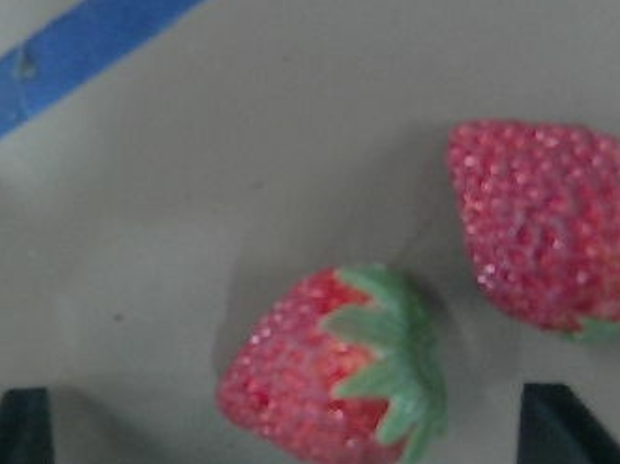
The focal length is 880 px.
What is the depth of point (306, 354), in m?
0.127
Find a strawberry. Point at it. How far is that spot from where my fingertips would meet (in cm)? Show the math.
Where the fingertips would meet: pixel (286, 413), depth ~ 15.9 cm
Strawberry: pixel (334, 380), depth ~ 12.5 cm
Forward = object depth - fingertip depth = 12.5 - 15.9 = -3.4 cm
Right of the fingertips ~ 0.4 cm
Down from the fingertips ~ -1.3 cm
Straight-line distance = sqrt(forward**2 + right**2 + down**2) = sqrt((-3.4)**2 + 0.4**2 + (-1.3)**2) = 3.7 cm
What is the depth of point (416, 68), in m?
0.139
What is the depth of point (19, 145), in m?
0.131
